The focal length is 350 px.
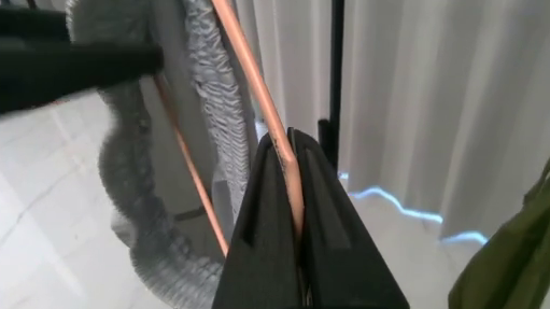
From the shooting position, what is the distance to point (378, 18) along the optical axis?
3.865ft

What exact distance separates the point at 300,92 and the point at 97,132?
1.367 meters

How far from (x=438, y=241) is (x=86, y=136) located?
2.028 metres

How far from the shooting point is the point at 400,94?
128.1 centimetres

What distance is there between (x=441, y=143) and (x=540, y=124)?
304 mm

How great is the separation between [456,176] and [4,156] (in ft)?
7.989

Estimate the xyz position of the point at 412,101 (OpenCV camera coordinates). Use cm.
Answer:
(48.9, -18.8, 125.1)

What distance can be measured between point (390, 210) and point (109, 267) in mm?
1186

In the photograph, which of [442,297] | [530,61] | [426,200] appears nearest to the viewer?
[530,61]

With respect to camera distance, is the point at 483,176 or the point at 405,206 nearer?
the point at 483,176

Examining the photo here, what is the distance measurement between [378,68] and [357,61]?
0.080 m

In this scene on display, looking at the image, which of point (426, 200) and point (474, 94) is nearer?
point (474, 94)

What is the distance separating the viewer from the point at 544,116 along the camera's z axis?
983 mm

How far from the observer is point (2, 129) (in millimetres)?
2285

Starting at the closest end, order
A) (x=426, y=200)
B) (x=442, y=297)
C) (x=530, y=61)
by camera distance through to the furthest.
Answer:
(x=530, y=61) → (x=442, y=297) → (x=426, y=200)

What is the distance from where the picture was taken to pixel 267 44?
1.637 metres

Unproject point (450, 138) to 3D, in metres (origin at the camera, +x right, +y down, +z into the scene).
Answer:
(0.608, -0.056, 1.227)

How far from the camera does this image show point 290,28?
144.6 centimetres

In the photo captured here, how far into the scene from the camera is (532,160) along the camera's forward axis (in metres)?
1.064

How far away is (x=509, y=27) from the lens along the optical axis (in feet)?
3.022

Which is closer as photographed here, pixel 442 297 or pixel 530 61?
pixel 530 61

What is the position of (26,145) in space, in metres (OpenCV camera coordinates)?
(-1.583, -0.054, 2.098)

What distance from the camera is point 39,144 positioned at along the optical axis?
209.7 centimetres
